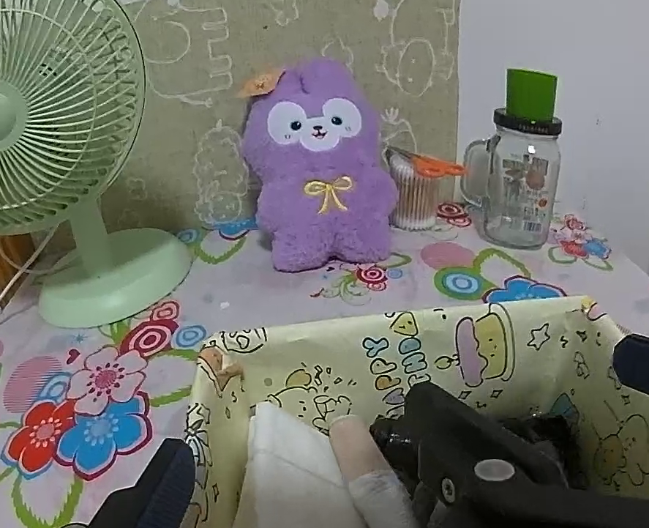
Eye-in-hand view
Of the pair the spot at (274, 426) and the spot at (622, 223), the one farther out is the spot at (622, 223).
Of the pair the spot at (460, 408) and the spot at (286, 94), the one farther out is the spot at (286, 94).
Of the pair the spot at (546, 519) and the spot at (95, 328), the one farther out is the spot at (95, 328).
